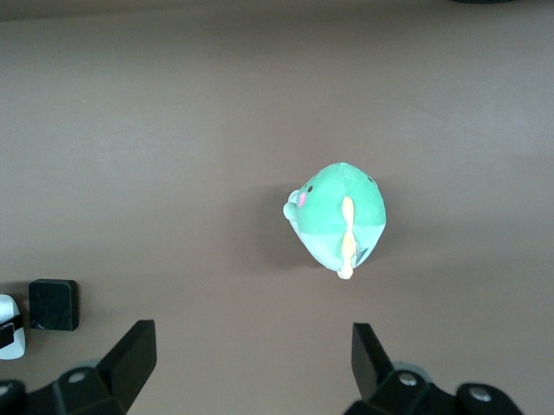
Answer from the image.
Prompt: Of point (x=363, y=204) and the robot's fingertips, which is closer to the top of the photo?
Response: point (x=363, y=204)

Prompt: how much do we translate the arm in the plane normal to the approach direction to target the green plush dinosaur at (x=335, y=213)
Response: right 7.4 cm, up 3.1 cm

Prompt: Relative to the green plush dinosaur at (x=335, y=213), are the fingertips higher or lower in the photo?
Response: lower

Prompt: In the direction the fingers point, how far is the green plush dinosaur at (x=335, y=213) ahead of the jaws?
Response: roughly 20.4 cm

